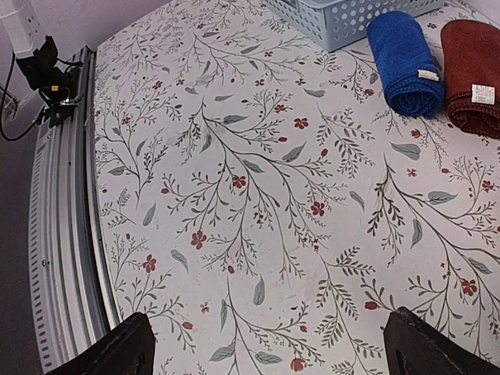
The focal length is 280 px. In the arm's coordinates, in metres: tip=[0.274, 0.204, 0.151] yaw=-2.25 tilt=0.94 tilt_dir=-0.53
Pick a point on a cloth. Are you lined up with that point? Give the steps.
Cloth: pixel (474, 46)
Where the gripper would land, going straight down: (305, 323)
Gap right in the picture ≈ 0.231 m
Gap up in the picture ≈ 0.246 m
Picture right, in the arm's axes = (cos(yaw), sin(yaw)) = (cos(-2.25), sin(-2.25)) = (-0.628, -0.778)
Picture up, in the arm's axes = (-sin(yaw), cos(yaw)) = (0.778, -0.628)
Move = gap right × picture right + gap up × picture up = 0.231 × (-0.628, -0.778) + 0.246 × (0.778, -0.628) = (0.046, -0.334) m
Goal = tip + move = (0.274, 0.204) + (0.046, -0.334) = (0.320, -0.130) m
Distance to move = √(0.046² + (-0.334)²) = 0.337 m
Lined up (within 0.02 m)? 0.337 ≥ 0.02, so no
